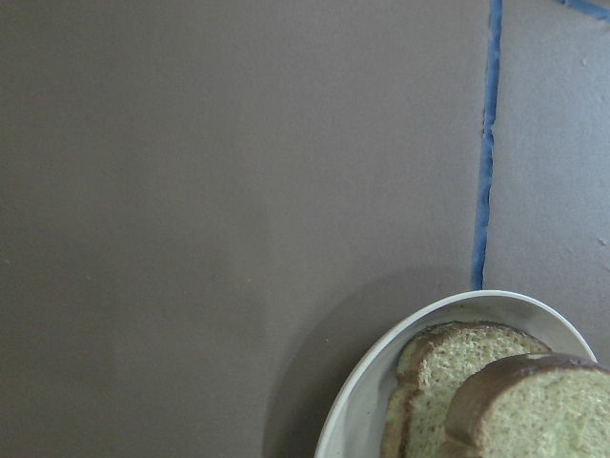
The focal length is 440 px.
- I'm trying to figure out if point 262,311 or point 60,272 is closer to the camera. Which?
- Point 60,272.
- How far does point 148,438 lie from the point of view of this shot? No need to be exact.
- 21 cm.
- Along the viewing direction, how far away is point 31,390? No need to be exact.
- 19 cm.
